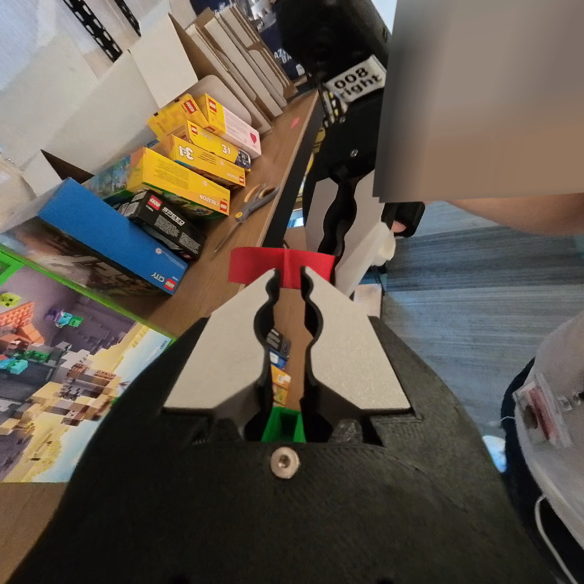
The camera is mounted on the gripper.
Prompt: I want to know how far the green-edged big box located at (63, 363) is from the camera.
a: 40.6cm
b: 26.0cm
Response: b

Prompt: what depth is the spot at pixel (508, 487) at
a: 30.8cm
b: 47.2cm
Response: b

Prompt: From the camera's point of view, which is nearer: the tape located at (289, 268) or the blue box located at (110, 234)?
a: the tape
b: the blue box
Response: a

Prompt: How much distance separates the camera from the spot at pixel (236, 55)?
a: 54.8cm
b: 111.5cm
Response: a

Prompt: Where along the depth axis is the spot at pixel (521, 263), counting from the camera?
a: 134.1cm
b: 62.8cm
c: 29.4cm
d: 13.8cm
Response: a

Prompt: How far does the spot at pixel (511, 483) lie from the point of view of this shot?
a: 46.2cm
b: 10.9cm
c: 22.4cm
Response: a

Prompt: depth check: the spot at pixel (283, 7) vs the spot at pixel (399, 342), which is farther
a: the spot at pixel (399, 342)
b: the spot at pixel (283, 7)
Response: b

